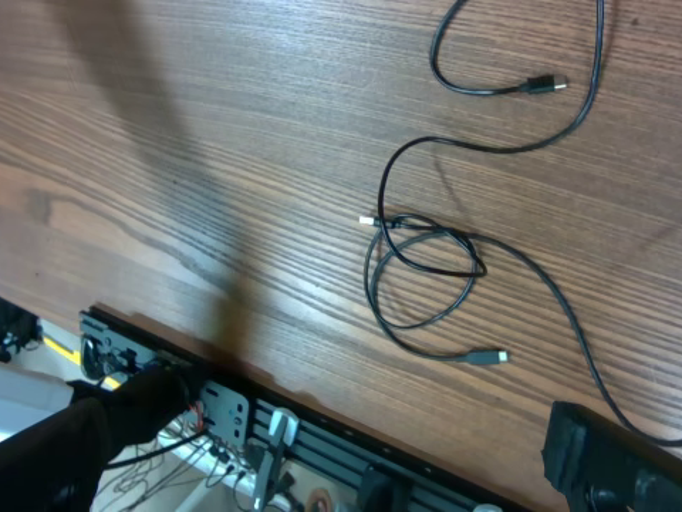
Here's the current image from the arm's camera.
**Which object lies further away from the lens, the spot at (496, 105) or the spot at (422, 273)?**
the spot at (422, 273)

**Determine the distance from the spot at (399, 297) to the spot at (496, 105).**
16.5 cm

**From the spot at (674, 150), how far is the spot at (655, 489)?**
28.5 cm

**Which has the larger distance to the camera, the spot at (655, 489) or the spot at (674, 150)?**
the spot at (674, 150)

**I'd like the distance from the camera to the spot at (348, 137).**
36.0 cm

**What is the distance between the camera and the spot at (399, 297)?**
38.5 cm

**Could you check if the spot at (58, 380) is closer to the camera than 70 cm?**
yes

